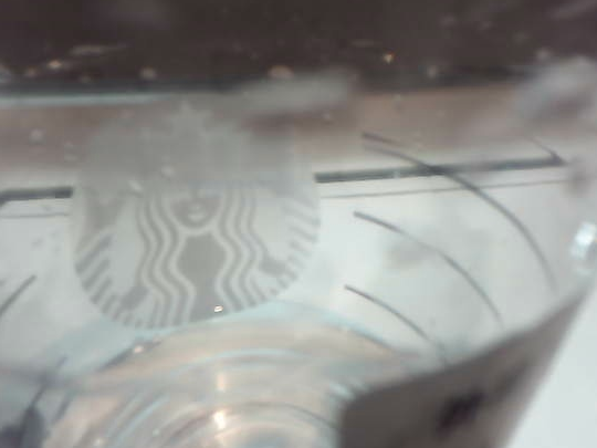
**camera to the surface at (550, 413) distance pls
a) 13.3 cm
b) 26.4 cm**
a) 13.3 cm

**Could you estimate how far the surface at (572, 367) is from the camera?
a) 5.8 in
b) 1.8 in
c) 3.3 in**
a) 5.8 in

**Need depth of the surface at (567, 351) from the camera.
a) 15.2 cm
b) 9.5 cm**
a) 15.2 cm

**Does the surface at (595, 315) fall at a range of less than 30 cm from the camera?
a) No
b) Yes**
b) Yes

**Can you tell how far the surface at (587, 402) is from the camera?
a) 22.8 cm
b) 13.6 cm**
b) 13.6 cm

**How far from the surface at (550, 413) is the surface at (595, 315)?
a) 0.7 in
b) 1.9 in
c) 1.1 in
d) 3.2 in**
b) 1.9 in

